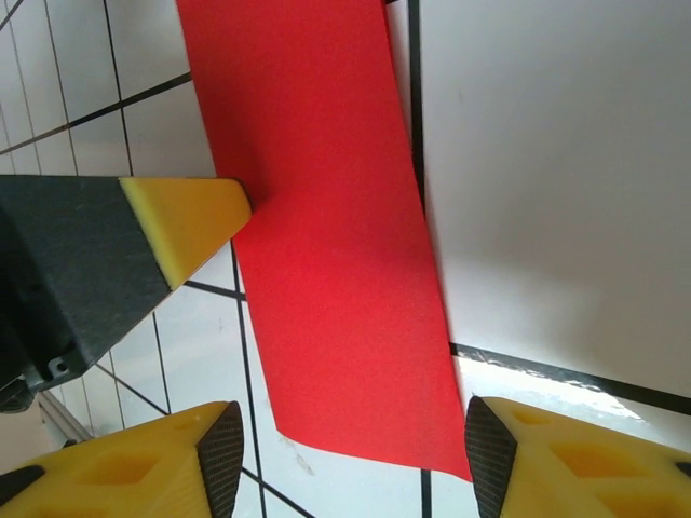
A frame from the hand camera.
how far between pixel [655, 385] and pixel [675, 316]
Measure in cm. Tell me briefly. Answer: Close to 1.6 cm.
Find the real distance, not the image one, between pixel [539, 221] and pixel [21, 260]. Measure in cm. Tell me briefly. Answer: About 14.1 cm apart.
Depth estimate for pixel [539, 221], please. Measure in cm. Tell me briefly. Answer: Close to 10.3 cm.
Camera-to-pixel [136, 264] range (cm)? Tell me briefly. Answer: About 12.3 cm.
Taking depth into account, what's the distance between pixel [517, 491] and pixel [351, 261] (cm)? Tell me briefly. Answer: Best guess: 8.7 cm.
